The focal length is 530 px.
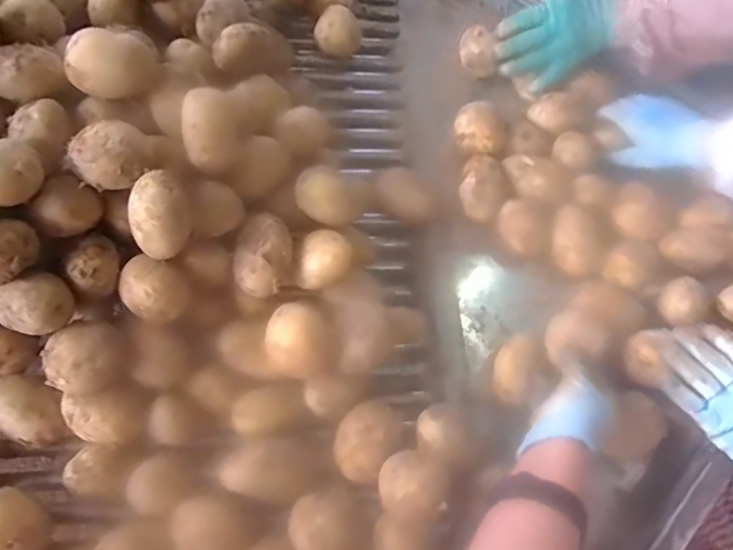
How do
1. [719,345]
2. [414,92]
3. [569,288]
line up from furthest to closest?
[414,92], [569,288], [719,345]

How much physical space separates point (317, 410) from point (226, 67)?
389 millimetres

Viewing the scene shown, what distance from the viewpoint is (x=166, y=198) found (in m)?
0.456

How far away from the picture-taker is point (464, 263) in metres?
0.641

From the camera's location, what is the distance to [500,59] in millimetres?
691

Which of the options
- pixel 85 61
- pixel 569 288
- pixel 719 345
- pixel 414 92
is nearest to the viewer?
pixel 85 61

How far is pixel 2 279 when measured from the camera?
44.9cm

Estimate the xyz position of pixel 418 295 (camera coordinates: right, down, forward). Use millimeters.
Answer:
(60, 24, 618)

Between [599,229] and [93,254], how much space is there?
55.1cm

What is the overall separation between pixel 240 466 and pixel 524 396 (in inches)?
11.44

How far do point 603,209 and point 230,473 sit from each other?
0.512 meters

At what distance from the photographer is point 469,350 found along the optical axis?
1.964 ft

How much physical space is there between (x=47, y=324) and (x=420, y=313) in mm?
372

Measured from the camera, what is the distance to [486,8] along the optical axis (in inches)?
30.88

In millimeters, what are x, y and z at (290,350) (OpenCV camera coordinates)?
(-72, 70, 496)

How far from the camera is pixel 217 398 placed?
512 mm

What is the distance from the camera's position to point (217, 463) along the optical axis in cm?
49.5

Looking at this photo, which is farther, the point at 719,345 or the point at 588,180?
the point at 588,180

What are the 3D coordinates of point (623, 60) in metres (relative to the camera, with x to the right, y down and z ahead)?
(0.326, -0.272, 0.680)

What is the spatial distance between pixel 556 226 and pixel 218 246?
39.0 centimetres

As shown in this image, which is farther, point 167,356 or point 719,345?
point 719,345

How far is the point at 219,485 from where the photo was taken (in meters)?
0.489

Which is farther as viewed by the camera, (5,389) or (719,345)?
(719,345)
